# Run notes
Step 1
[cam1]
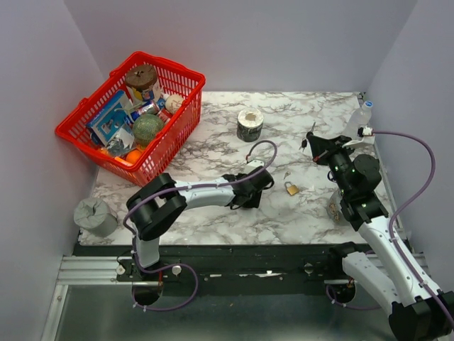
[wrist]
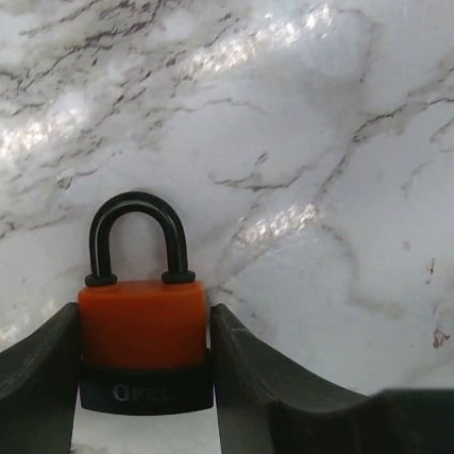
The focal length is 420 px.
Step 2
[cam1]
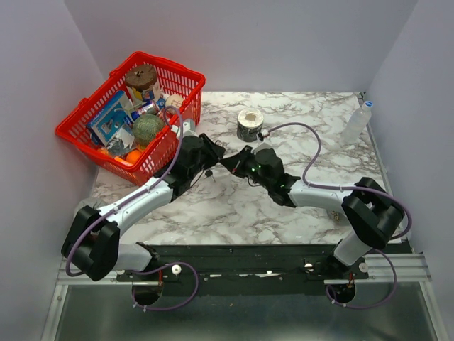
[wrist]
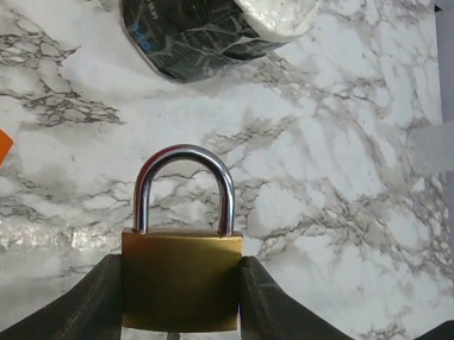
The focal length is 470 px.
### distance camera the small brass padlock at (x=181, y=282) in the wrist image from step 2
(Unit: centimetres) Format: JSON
{"answer_cm": 14.1}

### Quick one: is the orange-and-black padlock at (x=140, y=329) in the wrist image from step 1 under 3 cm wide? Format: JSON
{"answer": false}

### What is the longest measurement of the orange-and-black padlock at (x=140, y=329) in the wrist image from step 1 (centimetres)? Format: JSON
{"answer_cm": 7.3}

